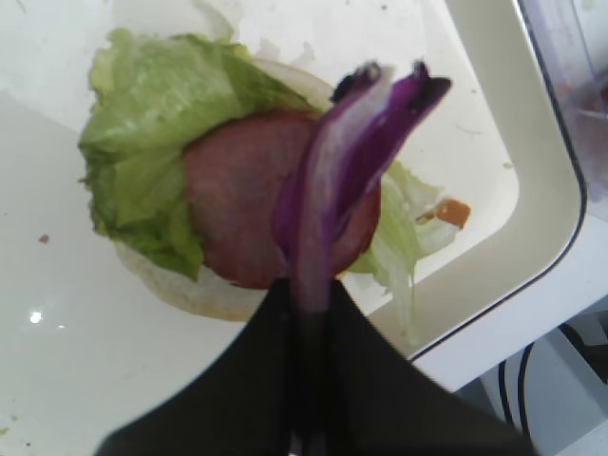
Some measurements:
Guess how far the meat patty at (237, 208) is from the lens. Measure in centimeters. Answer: 14.3 cm
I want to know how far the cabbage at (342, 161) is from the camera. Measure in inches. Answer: 3.8 in
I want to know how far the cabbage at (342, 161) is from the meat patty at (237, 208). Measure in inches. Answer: 2.2 in
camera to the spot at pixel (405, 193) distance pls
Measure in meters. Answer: 0.150 m
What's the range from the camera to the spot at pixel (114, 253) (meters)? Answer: 0.166 m
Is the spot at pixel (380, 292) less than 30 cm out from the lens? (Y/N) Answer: Y
